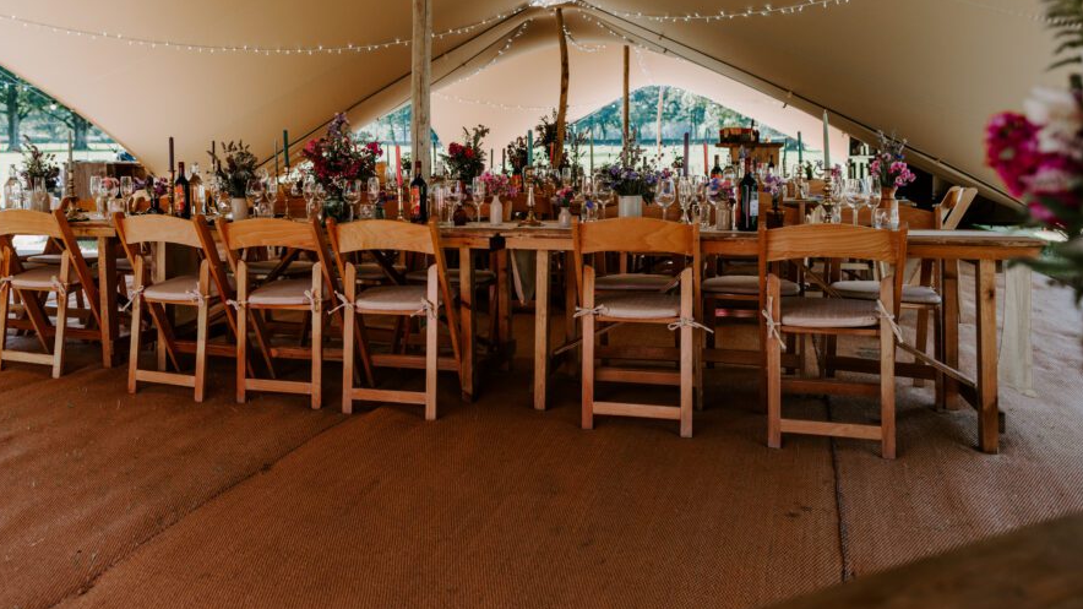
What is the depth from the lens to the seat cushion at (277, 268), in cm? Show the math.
Opposite edges: (248, 270), (311, 268)
True size parallel to the image plane ≈ 36.4 cm
Size in pixels = √((311 - 248)² + (270 - 268)²) = 63 px
Focal length ≈ 820 px
Depth = focal length · true size / size in pixels = 820 · 36.4 / 63 = 473.8 cm
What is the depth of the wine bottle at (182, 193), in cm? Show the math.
Opposite edges: (180, 161), (183, 217)
True size parallel to the image plane ≈ 31.5 cm
Size in pixels = √((183 - 180)² + (217 - 161)²) = 56 px
Depth = focal length · true size / size in pixels = 820 · 31.5 / 56 = 461.2 cm
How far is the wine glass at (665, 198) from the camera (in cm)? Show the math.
Opposite edges: (669, 174), (662, 218)
True size parallel to the image plane ≈ 21.0 cm
Size in pixels = √((669 - 662)² + (218 - 174)²) = 45 px
Depth = focal length · true size / size in pixels = 820 · 21.0 / 45 = 382.7 cm
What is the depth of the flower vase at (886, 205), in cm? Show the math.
Opposite edges: (888, 186), (885, 229)
True size parallel to the image plane ≈ 19.4 cm
Size in pixels = √((888 - 885)² + (229 - 186)²) = 43 px
Depth = focal length · true size / size in pixels = 820 · 19.4 / 43 = 370.0 cm
